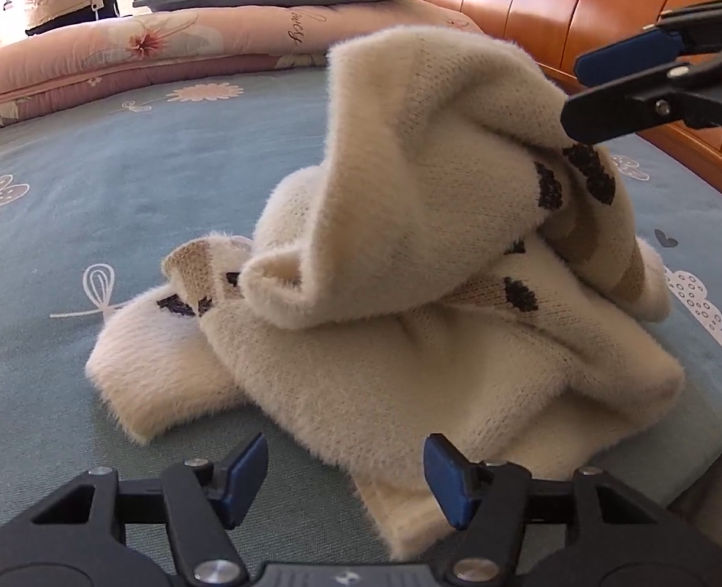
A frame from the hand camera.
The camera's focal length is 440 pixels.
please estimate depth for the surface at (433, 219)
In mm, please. about 187 mm
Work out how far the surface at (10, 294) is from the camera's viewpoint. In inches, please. about 11 in
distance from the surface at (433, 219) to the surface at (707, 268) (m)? about 0.44 m
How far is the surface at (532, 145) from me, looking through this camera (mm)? about 201 mm
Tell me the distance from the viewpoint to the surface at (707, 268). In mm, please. about 403 mm
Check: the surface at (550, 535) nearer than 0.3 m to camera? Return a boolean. true
